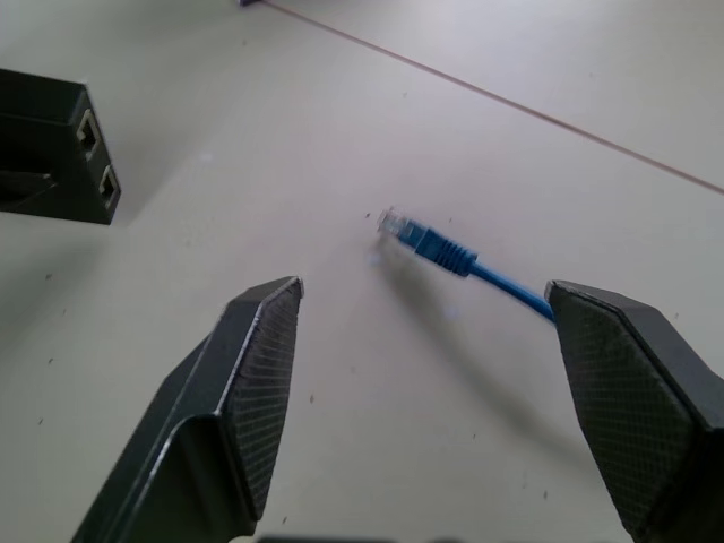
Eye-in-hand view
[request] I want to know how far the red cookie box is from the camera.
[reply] I don't see the red cookie box anywhere in the frame.
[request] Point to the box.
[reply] x=55, y=148
